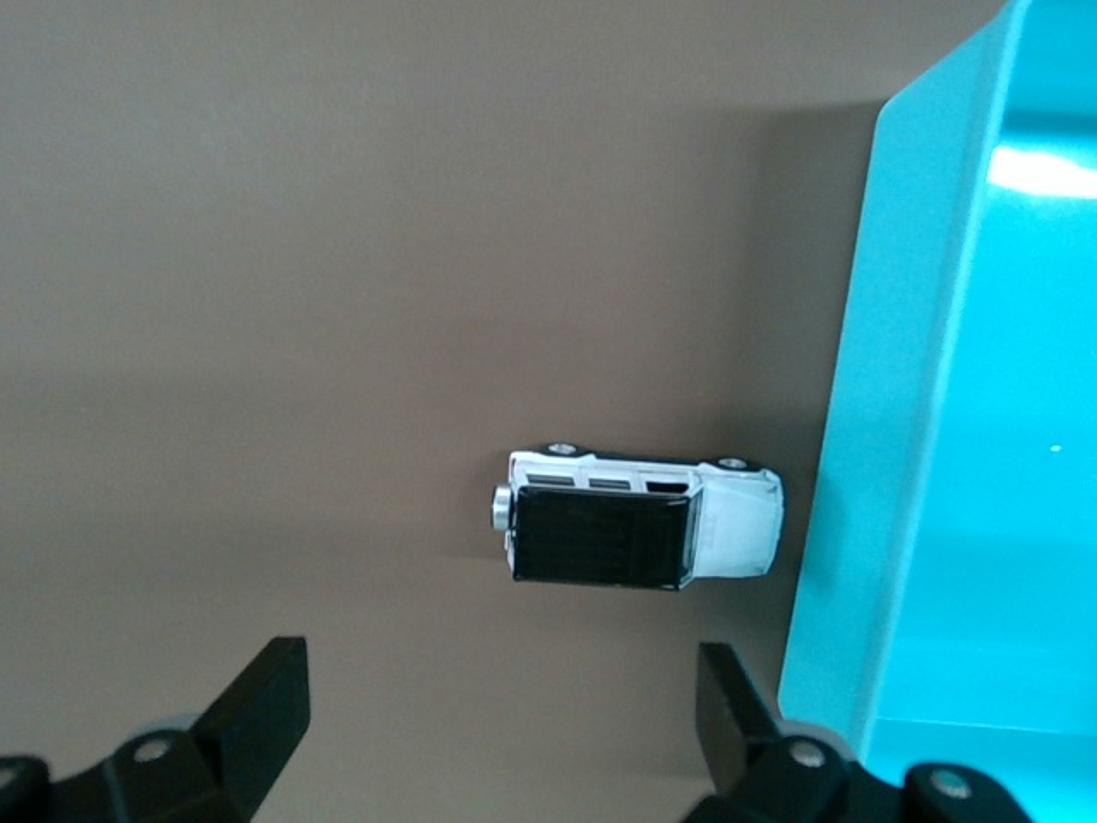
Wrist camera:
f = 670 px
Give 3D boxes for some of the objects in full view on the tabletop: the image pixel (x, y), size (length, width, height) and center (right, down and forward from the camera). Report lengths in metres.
- white toy car: [566, 513], [0.124, 0.050, 0.049], [0.040, 0.044, 0.295] m

